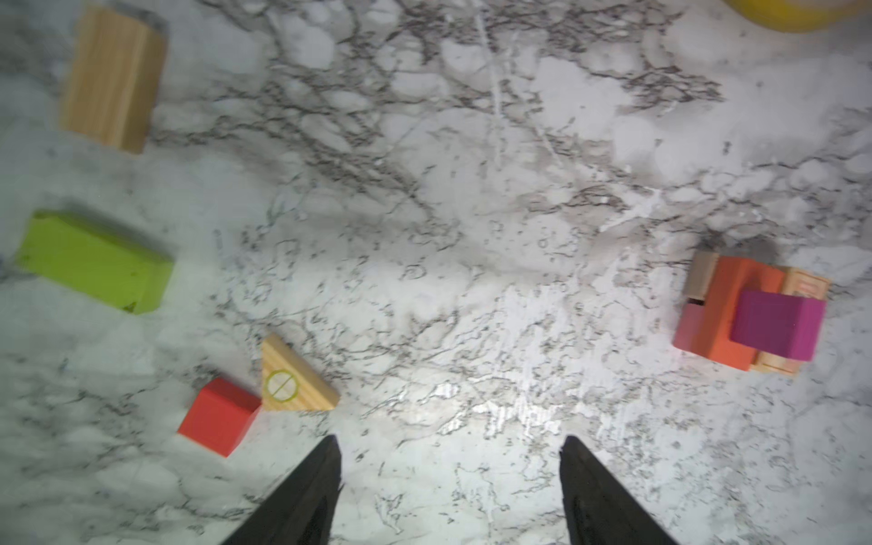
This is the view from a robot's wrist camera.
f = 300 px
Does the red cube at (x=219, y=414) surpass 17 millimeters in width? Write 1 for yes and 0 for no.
1
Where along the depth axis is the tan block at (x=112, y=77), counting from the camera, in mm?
153 millimeters
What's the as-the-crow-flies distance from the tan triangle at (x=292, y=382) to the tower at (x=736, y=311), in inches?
10.3 inches
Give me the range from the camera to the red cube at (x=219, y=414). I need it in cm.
17.3 centimeters
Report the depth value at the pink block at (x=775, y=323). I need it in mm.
159 millimeters
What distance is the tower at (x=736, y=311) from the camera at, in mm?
179 millimeters
